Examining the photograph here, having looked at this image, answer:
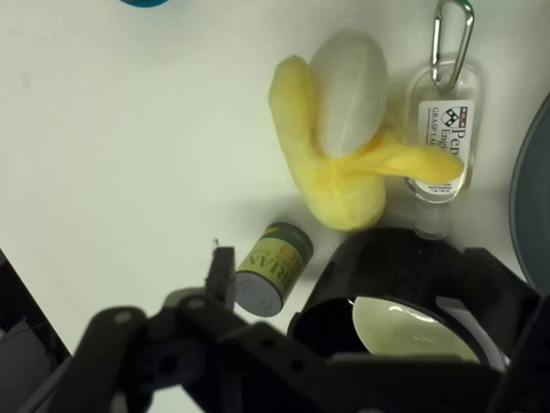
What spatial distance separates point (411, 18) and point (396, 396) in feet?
0.61

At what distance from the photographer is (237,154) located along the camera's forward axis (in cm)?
30.6

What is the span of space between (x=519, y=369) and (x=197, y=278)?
1.178ft

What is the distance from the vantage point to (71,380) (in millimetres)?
86

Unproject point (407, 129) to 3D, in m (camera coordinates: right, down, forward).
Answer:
(0.074, -0.043, 0.239)

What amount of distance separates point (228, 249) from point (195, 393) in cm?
5.0

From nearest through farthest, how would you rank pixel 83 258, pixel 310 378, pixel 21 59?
pixel 310 378, pixel 21 59, pixel 83 258

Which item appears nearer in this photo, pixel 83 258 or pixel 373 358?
pixel 373 358

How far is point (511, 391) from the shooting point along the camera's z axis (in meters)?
0.08

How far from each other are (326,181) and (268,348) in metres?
0.14

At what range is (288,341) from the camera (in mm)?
93

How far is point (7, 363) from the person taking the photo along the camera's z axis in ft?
8.06

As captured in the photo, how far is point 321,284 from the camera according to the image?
0.860 feet

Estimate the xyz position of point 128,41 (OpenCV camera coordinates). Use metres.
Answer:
(-0.102, -0.115, 0.291)

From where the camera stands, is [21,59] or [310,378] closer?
[310,378]

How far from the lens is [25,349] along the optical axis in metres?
2.56

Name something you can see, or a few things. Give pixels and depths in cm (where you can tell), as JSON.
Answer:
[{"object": "clear sanitizer bottle", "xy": [438, 114]}, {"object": "small can", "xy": [272, 263], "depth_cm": 29.5}, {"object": "black pot", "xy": [384, 258], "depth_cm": 25.4}, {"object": "white table", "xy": [125, 144], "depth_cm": 35.2}, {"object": "banana", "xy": [344, 191], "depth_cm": 22.7}]

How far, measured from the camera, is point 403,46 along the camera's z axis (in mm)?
219
